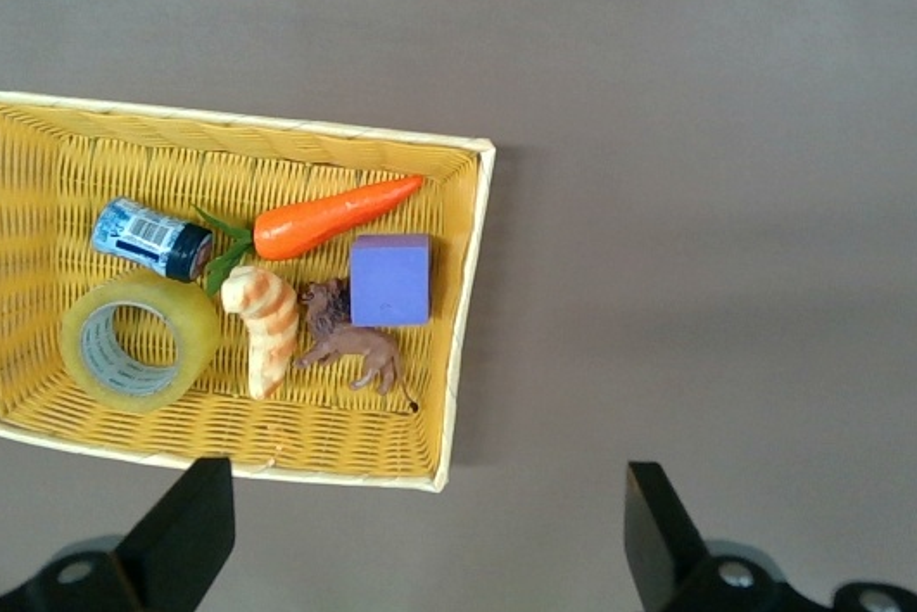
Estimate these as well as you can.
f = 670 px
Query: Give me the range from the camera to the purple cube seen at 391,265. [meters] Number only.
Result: 0.514
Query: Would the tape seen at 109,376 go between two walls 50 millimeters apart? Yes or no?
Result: no
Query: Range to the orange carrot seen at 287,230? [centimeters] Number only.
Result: 53.2
